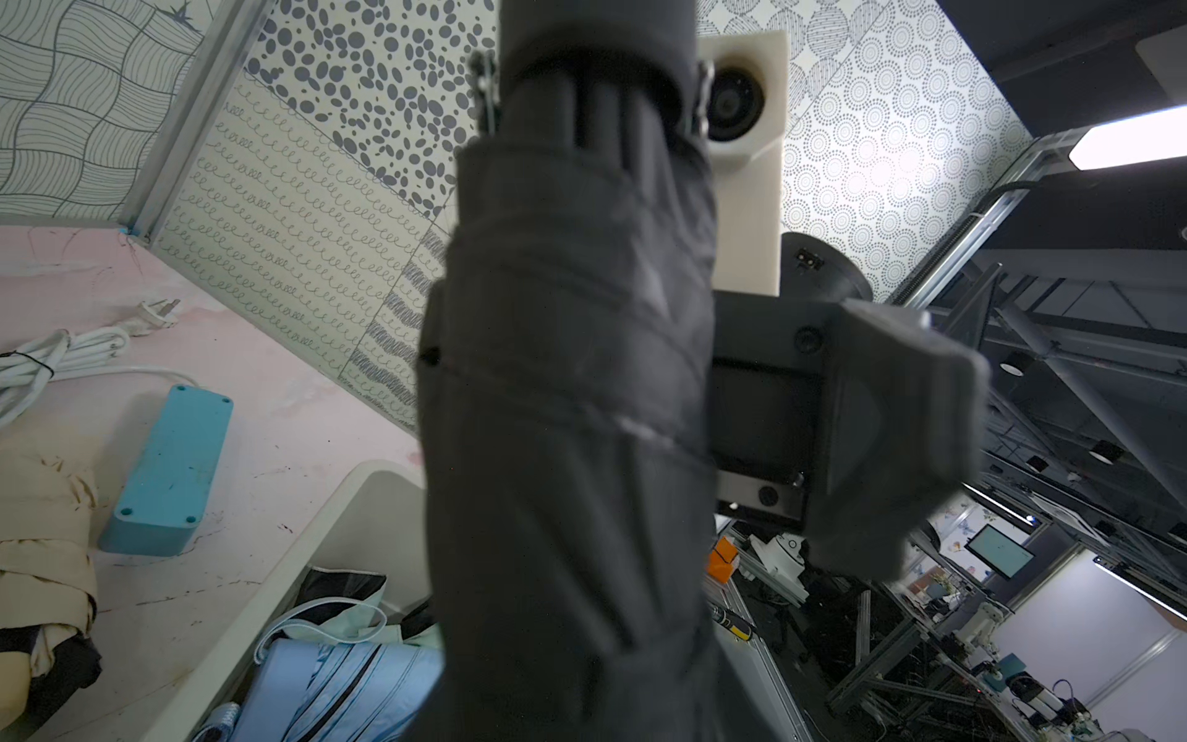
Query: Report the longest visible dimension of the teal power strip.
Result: Approximately 155 mm
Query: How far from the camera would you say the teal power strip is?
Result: Approximately 338 mm
